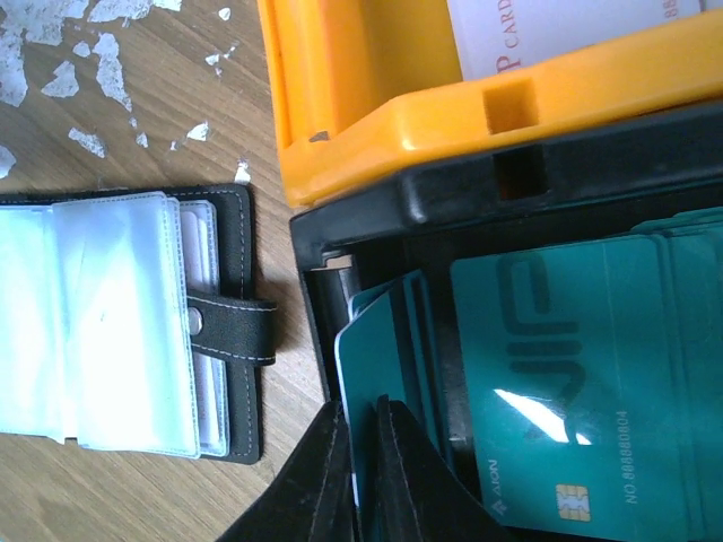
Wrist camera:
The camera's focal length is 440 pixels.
For my depth test, please say which of the spot at (612,59) and the spot at (699,251) is the farther object.

I think the spot at (699,251).

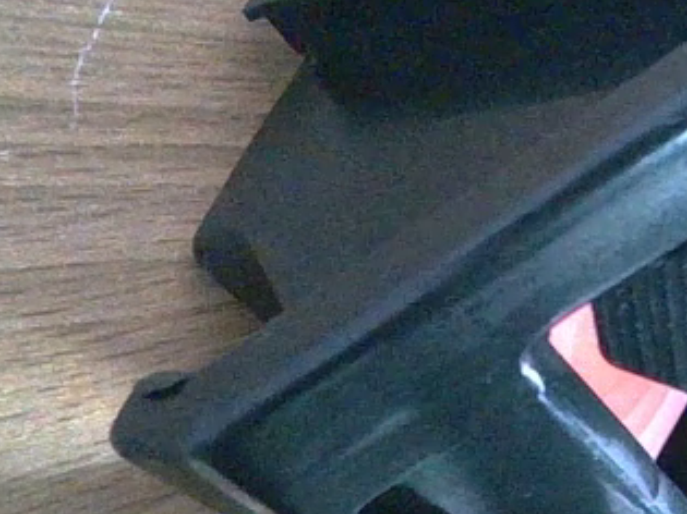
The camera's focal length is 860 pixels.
For my depth test, please say which of the spot at (319,40) and the spot at (147,419) is the farther object.

I think the spot at (319,40).

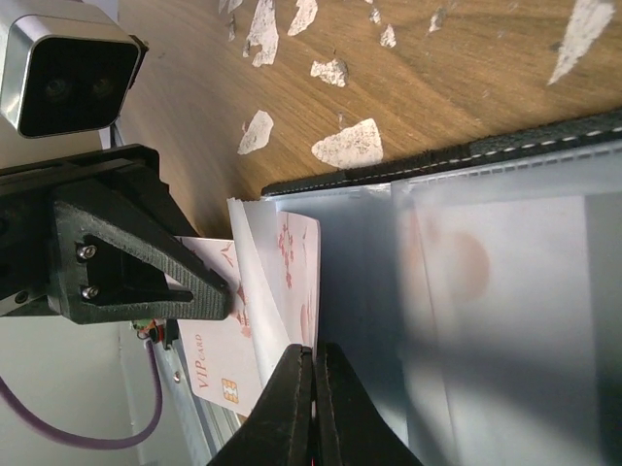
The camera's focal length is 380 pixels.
For my depth test, please say which of the spot at (235,264) and the spot at (524,217) is the farther object.

I think the spot at (235,264).

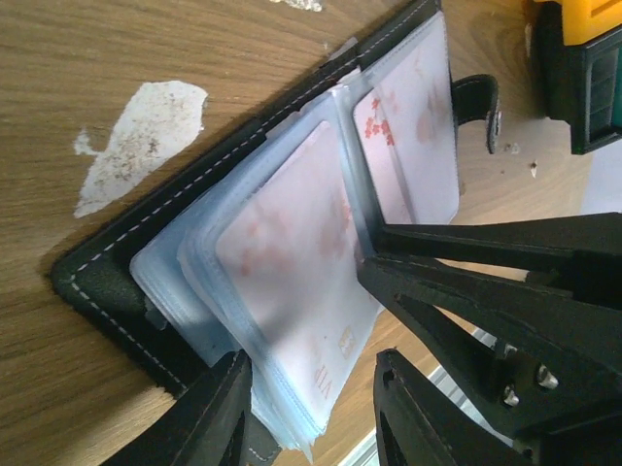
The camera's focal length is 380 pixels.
For my depth test, please say which of the spot at (72,79) and the spot at (592,163) is the farther object.

I think the spot at (592,163).

